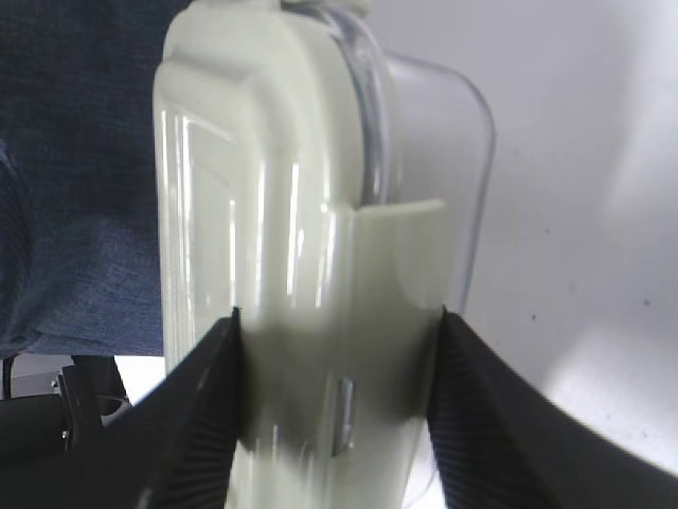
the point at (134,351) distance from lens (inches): 11.0
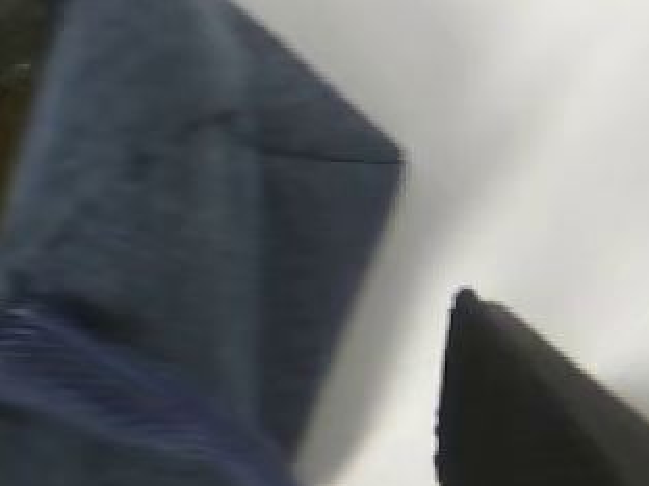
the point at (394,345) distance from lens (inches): 12.7
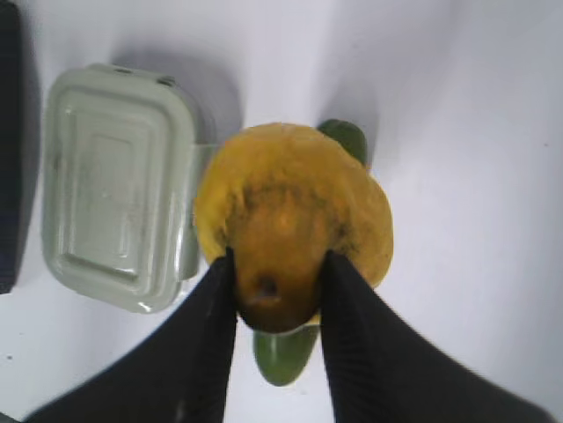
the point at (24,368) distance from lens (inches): 15.4
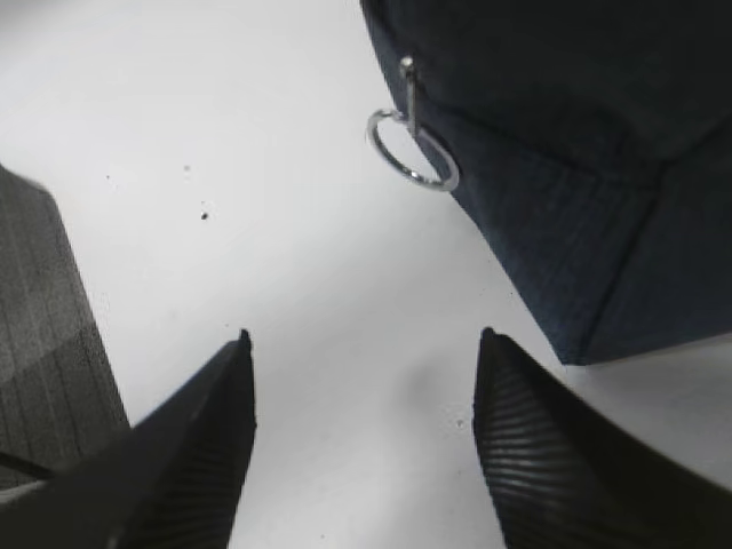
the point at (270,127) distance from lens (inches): 10.7
